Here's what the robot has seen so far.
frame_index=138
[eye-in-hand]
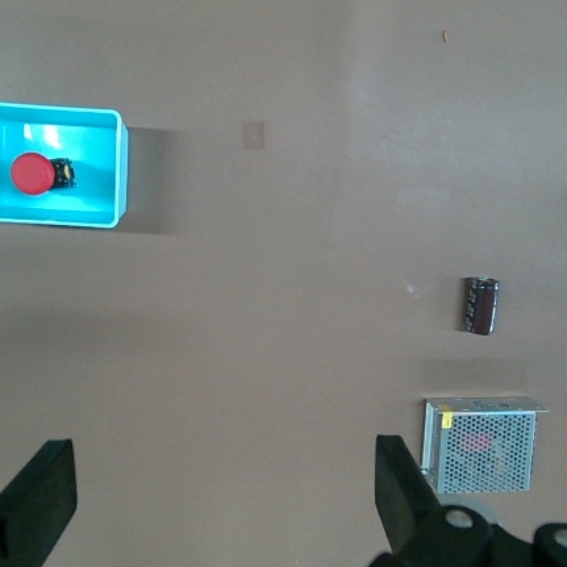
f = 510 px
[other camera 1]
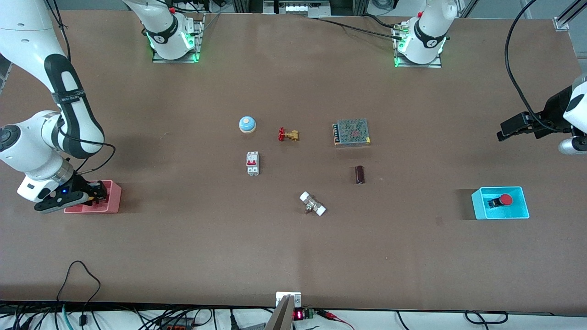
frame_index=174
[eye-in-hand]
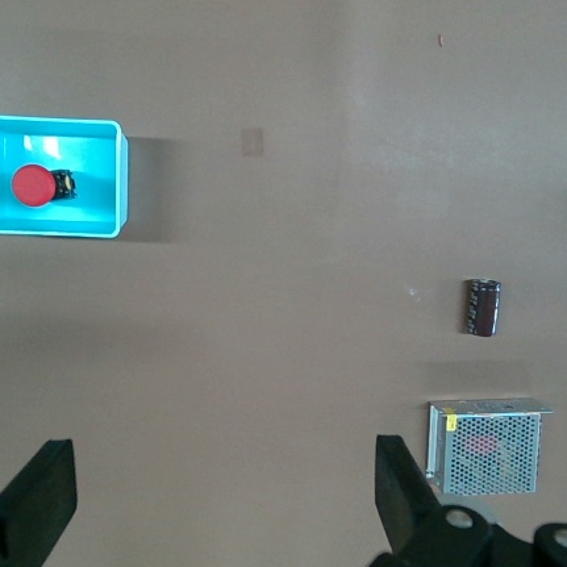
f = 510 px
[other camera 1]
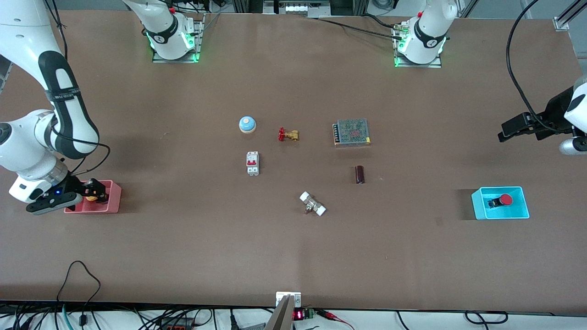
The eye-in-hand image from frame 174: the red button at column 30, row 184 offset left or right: left: 7.8 inches
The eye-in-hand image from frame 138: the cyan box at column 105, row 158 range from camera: 21.1 inches
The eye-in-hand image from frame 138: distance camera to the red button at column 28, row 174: 17.9 inches
